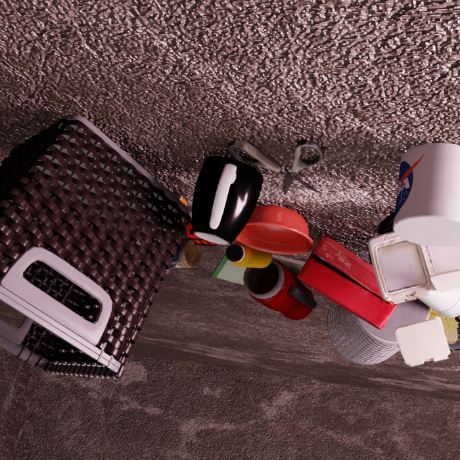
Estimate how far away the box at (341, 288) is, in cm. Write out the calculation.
Edge pixels: (309, 256), (394, 308)
Physical span parallel to the image plane ≈ 15.8 cm
Apparent span = √((394 - 309)² + (308 - 256)²) = 100 px
Focal length ≈ 600 px
Depth = focal length × physical span / apparent span = 600 × 15.8 / 100 = 94.8 cm
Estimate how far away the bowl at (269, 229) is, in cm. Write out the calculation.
Edge pixels: (244, 227), (313, 244)
Physical span parallel to the image plane ≈ 11.2 cm
Apparent span = √((313 - 244)² + (244 - 227)²) = 71 px
Depth = focal length × physical span / apparent span = 600 × 11.2 / 71 = 94.6 cm
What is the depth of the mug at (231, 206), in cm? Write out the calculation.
Edge pixels: (237, 160), (210, 242)
Physical span parallel to the image plane ≈ 11.1 cm
Apparent span = √((237 - 210)² + (242 - 160)²) = 86 px
Depth = focal length × physical span / apparent span = 600 × 11.1 / 86 = 77.4 cm
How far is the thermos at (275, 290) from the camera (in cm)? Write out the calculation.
Edge pixels: (249, 267), (304, 318)
Physical span parallel to the image plane ≈ 14.6 cm
Apparent span = √((304 - 249)² + (318 - 267)²) = 75 px
Depth = focal length × physical span / apparent span = 600 × 14.6 / 75 = 116.8 cm
